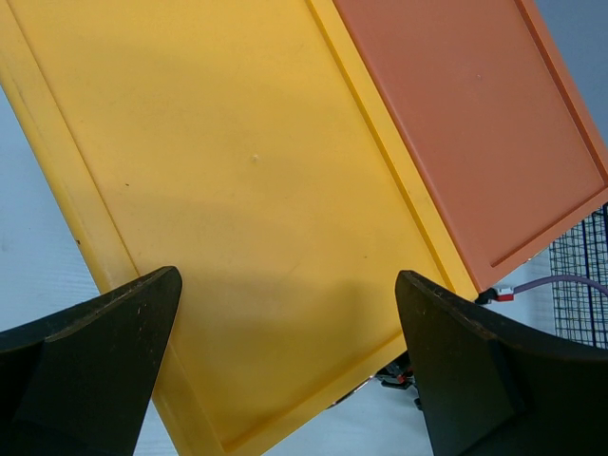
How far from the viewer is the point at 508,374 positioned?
0.071m

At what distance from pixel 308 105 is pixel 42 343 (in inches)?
5.81

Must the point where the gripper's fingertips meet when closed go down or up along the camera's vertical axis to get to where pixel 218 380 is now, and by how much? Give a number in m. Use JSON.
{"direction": "down", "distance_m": 0.040}

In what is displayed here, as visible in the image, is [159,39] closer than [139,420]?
No

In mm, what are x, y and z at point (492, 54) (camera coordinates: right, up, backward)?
(123, 115, -235)

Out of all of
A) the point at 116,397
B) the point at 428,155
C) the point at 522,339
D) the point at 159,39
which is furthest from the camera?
the point at 428,155

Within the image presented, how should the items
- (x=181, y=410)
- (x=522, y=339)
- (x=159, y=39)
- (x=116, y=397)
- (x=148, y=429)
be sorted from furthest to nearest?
(x=148, y=429) > (x=159, y=39) > (x=181, y=410) > (x=116, y=397) > (x=522, y=339)

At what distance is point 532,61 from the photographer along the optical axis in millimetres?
247

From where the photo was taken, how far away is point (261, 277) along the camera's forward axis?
0.159 meters

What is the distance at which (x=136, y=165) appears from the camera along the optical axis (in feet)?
0.490

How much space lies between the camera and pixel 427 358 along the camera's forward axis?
0.374ft

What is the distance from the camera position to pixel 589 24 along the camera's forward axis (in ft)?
1.544

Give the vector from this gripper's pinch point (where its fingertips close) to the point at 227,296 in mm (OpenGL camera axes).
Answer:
(-24, -9, -3)

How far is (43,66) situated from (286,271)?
0.416 ft

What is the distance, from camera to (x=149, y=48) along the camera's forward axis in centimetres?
16.0

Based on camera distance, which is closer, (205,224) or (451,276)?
(205,224)

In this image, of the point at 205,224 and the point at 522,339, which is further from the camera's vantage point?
the point at 205,224

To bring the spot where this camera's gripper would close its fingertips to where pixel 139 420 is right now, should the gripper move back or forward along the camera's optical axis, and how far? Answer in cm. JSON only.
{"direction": "back", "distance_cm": 3.4}

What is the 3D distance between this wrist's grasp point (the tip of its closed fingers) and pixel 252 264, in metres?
0.018

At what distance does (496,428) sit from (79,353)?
9.2 cm

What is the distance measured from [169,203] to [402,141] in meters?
0.124

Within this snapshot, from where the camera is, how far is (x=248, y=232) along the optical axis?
0.527 ft

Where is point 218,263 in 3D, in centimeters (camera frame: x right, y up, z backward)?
(-3.4, -1.2, -15.4)

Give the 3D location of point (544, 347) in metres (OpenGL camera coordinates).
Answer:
(0.048, -0.022, -0.072)

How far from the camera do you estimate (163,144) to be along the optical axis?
0.508 ft

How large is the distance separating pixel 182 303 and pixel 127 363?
4.1cm

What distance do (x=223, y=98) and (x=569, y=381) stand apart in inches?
6.26
